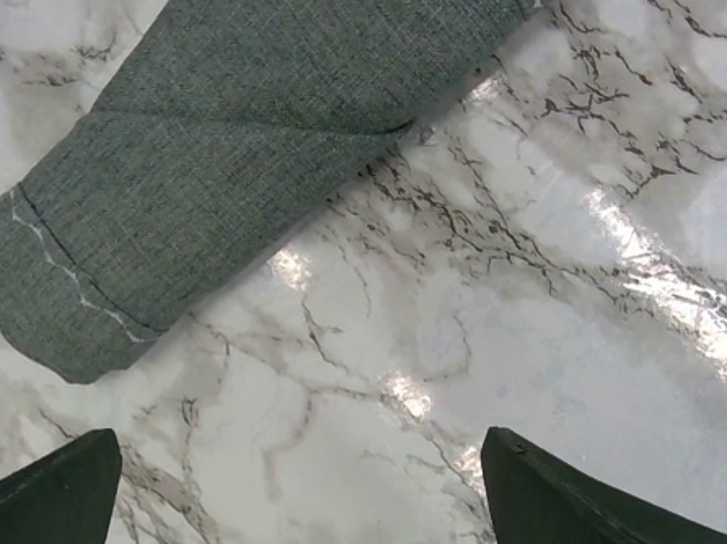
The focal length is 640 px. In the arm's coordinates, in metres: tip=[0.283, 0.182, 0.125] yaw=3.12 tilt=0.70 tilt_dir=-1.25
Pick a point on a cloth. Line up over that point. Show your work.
Cloth: at (274, 78)
Spot straight below the gripper: (383, 350)
Gap right in the picture ≈ -0.034 m
Gap up in the picture ≈ 0.097 m
Picture right, in the arm's axes = (cos(yaw), sin(yaw)) = (cos(3.12), sin(3.12)) = (-1.000, 0.022)
Picture up, in the arm's axes = (-sin(yaw), cos(yaw)) = (-0.022, -1.000)
Move = gap right × picture right + gap up × picture up = -0.034 × (-1.000, 0.022) + 0.097 × (-0.022, -1.000) = (0.032, -0.098) m
Goal = tip + move = (0.283, 0.182) + (0.032, -0.098) = (0.315, 0.084) m
Distance to move = √(0.032² + (-0.098)²) = 0.103 m
Lined up before the move (within 0.02 m)? 0.103 ≥ 0.02, so no
